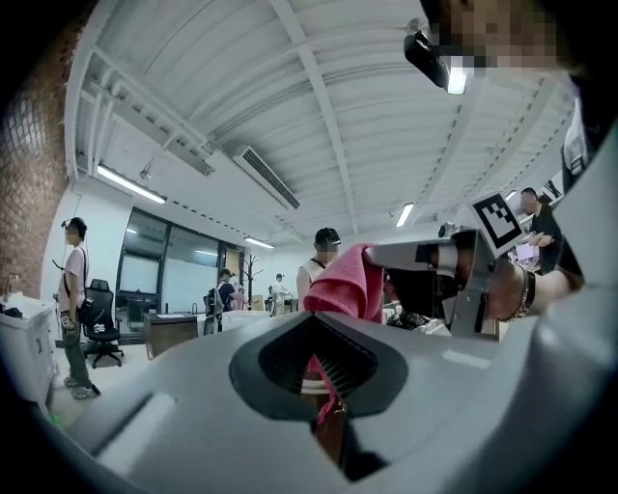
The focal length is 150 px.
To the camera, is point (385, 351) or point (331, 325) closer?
point (385, 351)

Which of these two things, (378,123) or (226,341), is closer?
(226,341)

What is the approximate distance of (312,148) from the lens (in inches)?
77.40

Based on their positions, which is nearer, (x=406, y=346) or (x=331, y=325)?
(x=406, y=346)

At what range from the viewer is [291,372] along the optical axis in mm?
71

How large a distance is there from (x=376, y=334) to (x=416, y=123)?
277.9cm

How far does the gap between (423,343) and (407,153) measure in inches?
117.88

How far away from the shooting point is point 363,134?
178.0 centimetres

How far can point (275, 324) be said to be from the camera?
81 mm

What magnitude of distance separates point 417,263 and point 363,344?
0.364ft

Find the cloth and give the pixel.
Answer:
[346, 285]

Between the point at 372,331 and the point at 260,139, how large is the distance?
2.34 m

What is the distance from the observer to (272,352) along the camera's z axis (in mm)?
62

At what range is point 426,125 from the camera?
1530mm

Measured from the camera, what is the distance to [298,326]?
3.36 inches

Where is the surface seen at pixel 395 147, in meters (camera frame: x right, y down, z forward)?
(1.389, -1.501, 1.941)

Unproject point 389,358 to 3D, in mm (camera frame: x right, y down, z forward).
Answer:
(34, 51, 47)

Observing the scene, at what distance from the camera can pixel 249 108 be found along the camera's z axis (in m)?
1.34
